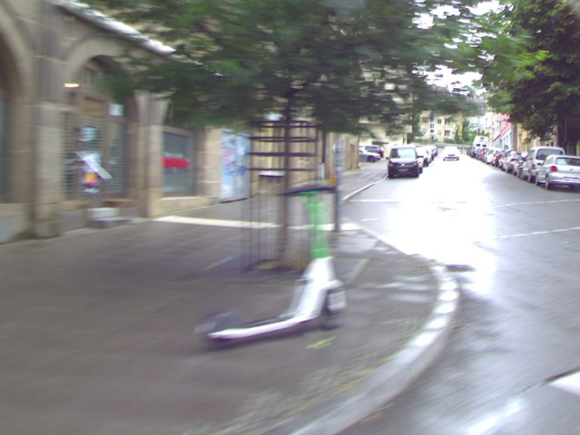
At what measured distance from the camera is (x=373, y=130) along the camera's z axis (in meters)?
7.62

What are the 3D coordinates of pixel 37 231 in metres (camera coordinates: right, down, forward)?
(-3.83, 0.17, 9.57)

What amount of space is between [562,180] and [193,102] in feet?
66.7

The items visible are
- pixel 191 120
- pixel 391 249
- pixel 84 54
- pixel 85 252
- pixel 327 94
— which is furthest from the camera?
pixel 84 54

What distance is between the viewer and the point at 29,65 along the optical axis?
934 cm

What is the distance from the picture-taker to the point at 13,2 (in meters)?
8.90

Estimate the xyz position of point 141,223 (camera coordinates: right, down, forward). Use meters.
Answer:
(-2.81, 0.09, 11.81)

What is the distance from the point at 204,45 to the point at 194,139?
900cm

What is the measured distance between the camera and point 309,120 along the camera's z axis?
746 centimetres

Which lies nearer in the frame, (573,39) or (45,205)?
(45,205)

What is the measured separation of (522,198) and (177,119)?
548 inches

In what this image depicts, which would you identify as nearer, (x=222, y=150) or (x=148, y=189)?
(x=148, y=189)

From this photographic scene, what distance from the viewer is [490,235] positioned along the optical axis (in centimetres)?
1148

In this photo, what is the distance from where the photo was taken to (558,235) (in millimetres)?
11568

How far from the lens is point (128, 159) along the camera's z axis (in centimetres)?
1279

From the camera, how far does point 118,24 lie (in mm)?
6901

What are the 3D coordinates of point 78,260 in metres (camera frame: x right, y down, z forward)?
(-2.73, 0.51, 8.14)

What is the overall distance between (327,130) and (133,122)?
597cm

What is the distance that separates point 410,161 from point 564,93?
13071 millimetres

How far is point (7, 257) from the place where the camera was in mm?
8097

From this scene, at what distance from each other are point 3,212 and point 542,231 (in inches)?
378

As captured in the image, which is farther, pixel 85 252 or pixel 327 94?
pixel 85 252

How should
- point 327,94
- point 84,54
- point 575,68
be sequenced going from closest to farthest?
1. point 327,94
2. point 84,54
3. point 575,68
